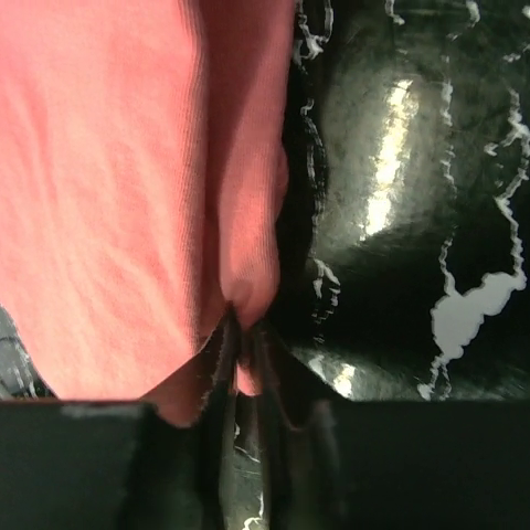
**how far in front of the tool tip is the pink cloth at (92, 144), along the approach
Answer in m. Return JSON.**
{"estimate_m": 0.030}

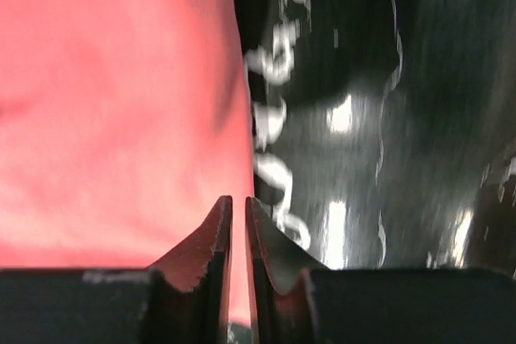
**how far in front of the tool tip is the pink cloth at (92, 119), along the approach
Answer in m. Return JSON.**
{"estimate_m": 0.045}

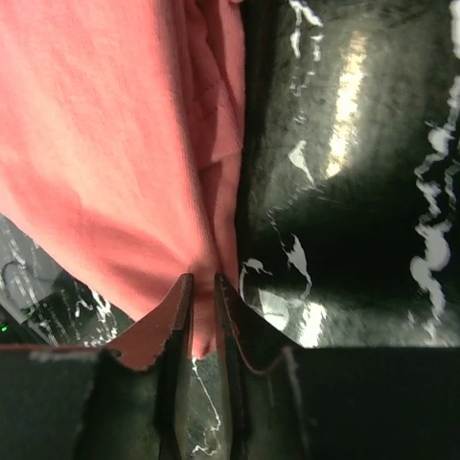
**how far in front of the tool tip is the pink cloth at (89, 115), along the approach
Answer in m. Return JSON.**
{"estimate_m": 0.028}

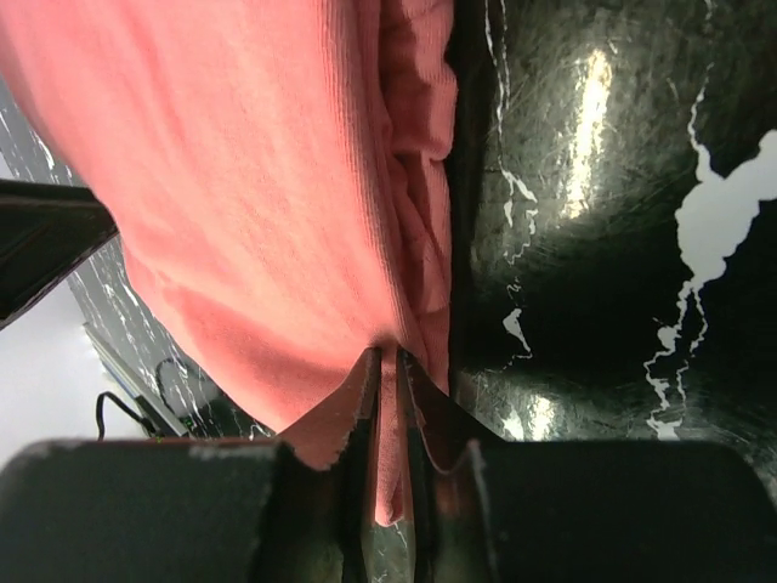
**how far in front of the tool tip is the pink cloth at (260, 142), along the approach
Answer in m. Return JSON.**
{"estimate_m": 0.021}

